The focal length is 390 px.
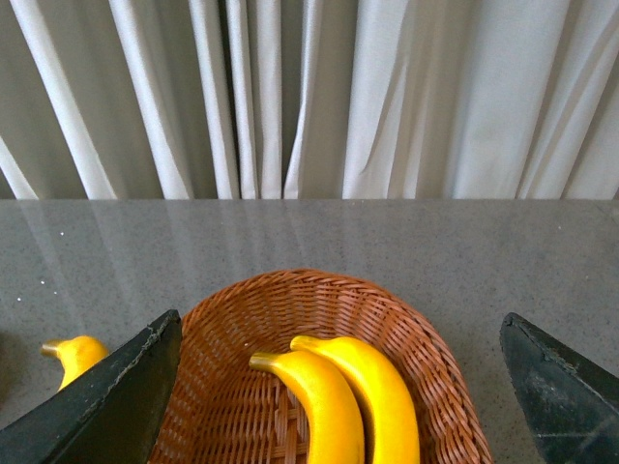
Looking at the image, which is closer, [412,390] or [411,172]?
[412,390]

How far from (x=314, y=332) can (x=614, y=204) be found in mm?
584

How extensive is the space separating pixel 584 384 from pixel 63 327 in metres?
0.482

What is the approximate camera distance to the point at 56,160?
67.7 centimetres

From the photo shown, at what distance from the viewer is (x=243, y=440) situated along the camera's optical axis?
0.987 ft

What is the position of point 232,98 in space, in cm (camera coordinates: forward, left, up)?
(59.5, 11.9, 21.5)

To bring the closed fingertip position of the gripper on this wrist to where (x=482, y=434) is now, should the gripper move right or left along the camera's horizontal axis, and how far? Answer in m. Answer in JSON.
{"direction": "right", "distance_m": 0.103}

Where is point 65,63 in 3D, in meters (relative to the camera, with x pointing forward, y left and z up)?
(0.554, 0.355, 0.252)

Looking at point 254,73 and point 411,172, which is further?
point 411,172

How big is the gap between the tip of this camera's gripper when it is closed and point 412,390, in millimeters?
249

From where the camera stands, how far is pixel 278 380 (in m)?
0.343

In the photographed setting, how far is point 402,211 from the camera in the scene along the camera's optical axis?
62.4 centimetres

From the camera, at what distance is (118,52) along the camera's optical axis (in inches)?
22.80

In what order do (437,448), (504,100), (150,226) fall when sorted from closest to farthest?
(437,448)
(504,100)
(150,226)

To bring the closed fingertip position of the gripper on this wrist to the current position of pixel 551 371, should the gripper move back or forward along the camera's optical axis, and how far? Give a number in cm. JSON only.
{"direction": "back", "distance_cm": 2.0}

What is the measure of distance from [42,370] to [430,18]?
23.68 inches

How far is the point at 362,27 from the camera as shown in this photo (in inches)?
19.64

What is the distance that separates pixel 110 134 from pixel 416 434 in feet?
2.083

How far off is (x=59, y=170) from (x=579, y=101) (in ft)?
2.780

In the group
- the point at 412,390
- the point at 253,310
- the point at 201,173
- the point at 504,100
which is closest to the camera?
the point at 412,390

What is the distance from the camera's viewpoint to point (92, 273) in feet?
1.650

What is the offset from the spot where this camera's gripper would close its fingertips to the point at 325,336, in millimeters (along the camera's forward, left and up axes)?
(290, -8, -79)

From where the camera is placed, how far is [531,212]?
24.25 inches

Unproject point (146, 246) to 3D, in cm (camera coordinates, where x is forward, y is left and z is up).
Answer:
(55.6, 23.6, -1.4)

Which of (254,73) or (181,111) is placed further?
(181,111)

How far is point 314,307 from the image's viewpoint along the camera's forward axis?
0.389 meters

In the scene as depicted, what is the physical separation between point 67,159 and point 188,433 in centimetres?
57.6
